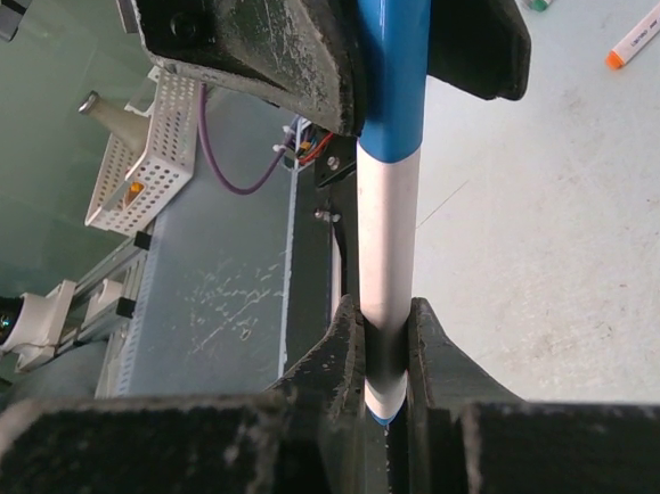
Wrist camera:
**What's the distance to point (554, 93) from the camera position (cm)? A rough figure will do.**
That's 34 centimetres.

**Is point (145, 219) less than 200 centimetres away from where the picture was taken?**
Yes.

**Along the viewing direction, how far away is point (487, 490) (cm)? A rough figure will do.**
It's about 3 centimetres away.

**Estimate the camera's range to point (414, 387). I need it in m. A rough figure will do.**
0.09 metres from the camera.

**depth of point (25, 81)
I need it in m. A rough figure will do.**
About 1.43 metres.

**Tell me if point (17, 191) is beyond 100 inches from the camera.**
No.

